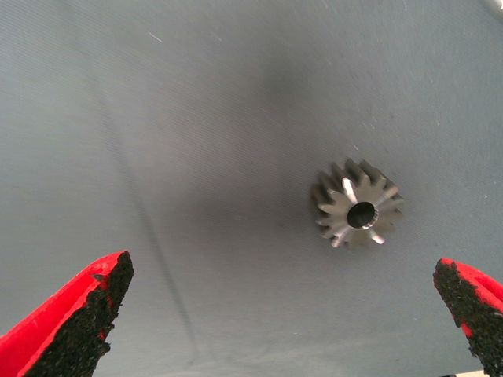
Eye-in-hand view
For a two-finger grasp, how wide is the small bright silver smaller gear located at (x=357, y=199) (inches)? That'd be about 1.6 in.
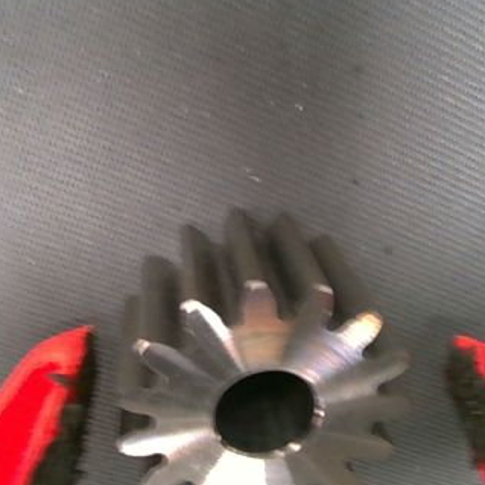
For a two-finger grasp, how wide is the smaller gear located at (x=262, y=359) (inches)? That'd be about 1.6 in.
